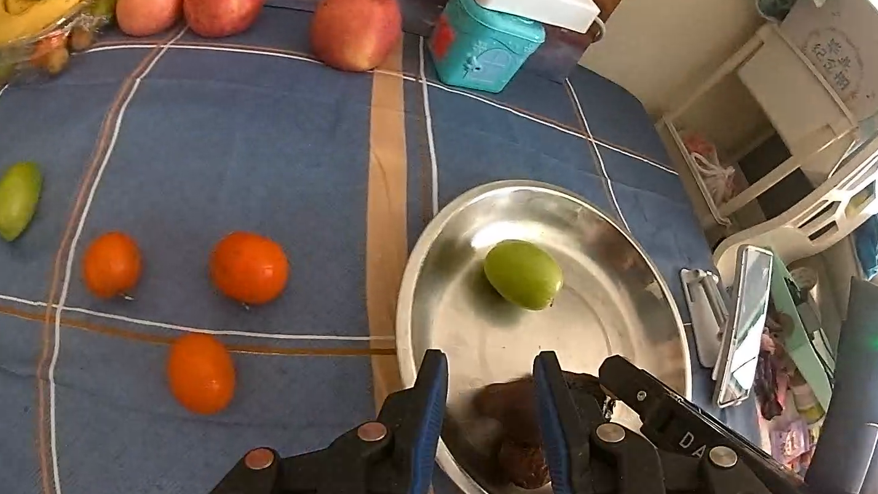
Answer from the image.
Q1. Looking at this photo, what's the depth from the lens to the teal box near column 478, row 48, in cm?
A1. 28.7 centimeters

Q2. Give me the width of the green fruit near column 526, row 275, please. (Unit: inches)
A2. 1.9 inches

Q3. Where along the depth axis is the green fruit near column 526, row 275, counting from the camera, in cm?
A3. 22.6 centimeters

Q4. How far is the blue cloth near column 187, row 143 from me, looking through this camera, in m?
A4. 0.177 meters

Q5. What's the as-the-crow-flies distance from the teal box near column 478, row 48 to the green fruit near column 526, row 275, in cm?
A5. 20.2 centimeters

